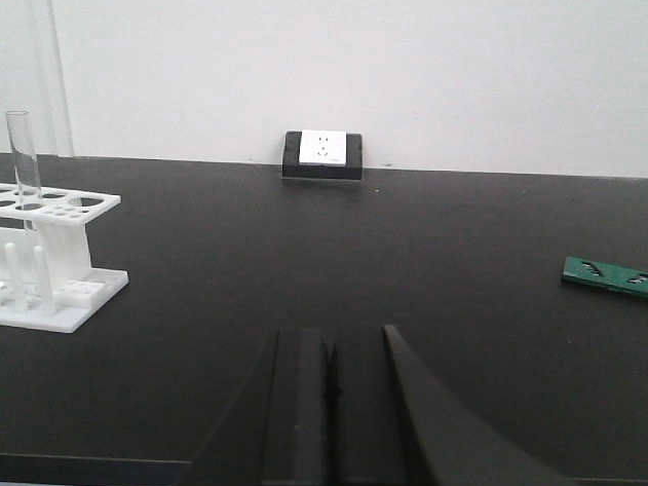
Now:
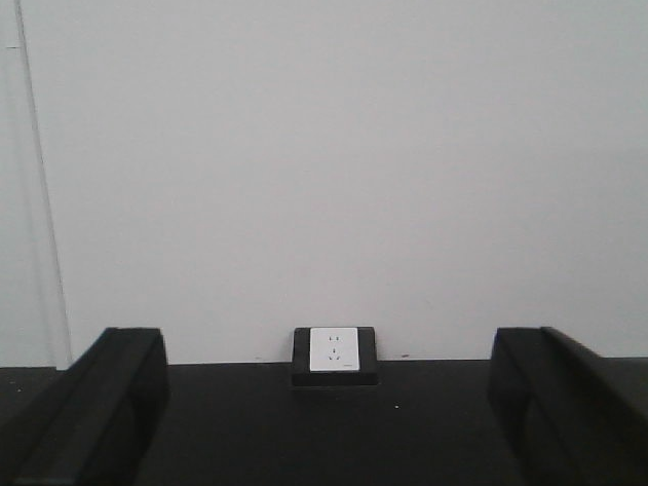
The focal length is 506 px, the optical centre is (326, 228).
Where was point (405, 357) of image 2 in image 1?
[388, 166]
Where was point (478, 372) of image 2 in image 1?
[454, 178]
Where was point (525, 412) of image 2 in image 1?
on the gripper
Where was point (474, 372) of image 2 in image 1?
[451, 178]
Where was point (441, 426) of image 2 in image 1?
[415, 203]
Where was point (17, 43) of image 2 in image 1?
out of view
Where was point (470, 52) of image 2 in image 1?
out of view
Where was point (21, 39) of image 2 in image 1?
out of view
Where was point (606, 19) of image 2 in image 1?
out of view
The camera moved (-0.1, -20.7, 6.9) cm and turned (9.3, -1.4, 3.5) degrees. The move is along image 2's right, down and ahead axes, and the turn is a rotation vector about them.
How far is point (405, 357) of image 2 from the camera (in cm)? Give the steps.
Match in image 1: (388, 166)
Lens distortion: small
Corrected for the turn = (388, 166) rotated by (-9.3, 1.4, -3.5) degrees = (399, 244)
Parallax in y = 244 - 357 = -113 px
Pixels from centre = 244 - 228 = 16 px
Depth = (focal length * move down - pixels from centre * move ahead) / parallax = (506 * (-20.7) - 16 * 6.9) / (-113) = (-10474.2 - 110.4) / (-113) = -10584.6 / (-113) = 93.7 cm
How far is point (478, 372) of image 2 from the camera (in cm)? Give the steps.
Match in image 1: (454, 178)
Lens distortion: small
Corrected for the turn = (454, 178) rotated by (-9.3, 1.4, -3.5) degrees = (466, 252)
Parallax in y = 252 - 372 = -120 px
Pixels from centre = 252 - 228 = 24 px
Depth = (focal length * move down - pixels from centre * move ahead) / parallax = (506 * (-20.7) - 24 * 6.9) / (-120) = (-10474.2 - 165.6) / (-120) = -10639.8 / (-120) = 88.7 cm
